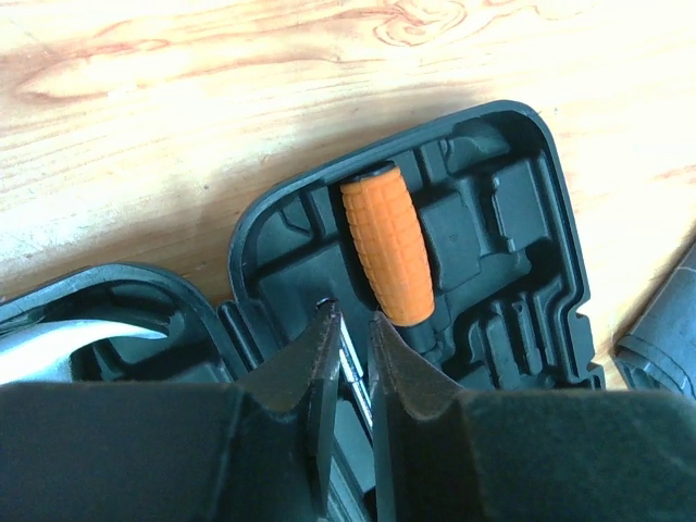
* **direct distance the orange-handled screwdriver at pixel (388, 253)–the case at pixel (522, 216):** 70 mm.
* **the orange-handled screwdriver at pixel (388, 253) observed depth:** 159 mm.
* **the case at pixel (522, 216) camera range:** 187 mm.
* **the spot at pixel (679, 268) or the spot at pixel (283, 275) in front:** The spot at pixel (283, 275).
